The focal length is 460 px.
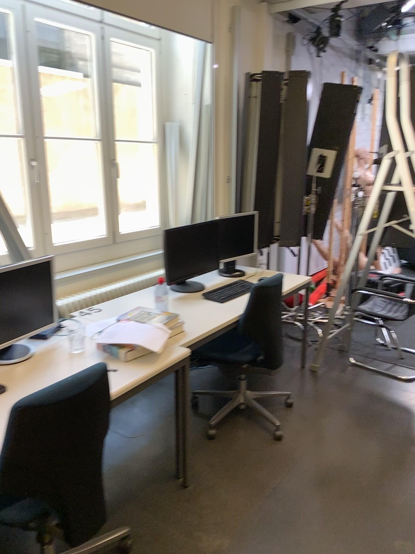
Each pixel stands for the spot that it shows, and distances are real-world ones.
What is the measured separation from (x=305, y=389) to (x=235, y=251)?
1.13 meters

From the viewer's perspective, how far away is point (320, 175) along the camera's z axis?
402cm

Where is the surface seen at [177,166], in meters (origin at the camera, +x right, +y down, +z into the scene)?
(-0.25, -0.89, 3.93)

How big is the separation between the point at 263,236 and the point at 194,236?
33.1 inches

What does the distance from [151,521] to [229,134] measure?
280cm

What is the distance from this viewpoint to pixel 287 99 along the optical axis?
3.54 metres

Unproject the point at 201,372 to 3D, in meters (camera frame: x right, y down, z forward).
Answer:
(-0.04, 0.76, 3.44)

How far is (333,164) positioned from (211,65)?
4.42 feet

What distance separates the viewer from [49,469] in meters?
1.38

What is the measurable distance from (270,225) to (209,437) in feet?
5.81

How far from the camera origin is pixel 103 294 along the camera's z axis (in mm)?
3262

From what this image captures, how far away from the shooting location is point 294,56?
4340mm

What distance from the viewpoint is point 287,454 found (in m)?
2.54

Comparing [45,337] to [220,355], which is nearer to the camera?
[45,337]

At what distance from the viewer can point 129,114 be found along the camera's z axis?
405 cm

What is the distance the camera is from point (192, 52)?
3621mm

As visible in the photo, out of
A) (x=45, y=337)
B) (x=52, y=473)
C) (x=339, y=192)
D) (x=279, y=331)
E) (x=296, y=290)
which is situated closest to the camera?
(x=52, y=473)

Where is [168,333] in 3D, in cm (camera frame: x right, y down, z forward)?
(-19, 31, 228)

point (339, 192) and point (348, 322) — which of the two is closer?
point (348, 322)

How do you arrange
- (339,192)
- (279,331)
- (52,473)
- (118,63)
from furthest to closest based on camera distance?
1. (339,192)
2. (118,63)
3. (279,331)
4. (52,473)

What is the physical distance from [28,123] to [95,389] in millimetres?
1999

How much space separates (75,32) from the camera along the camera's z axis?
3031 mm

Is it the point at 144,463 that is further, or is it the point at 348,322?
the point at 348,322
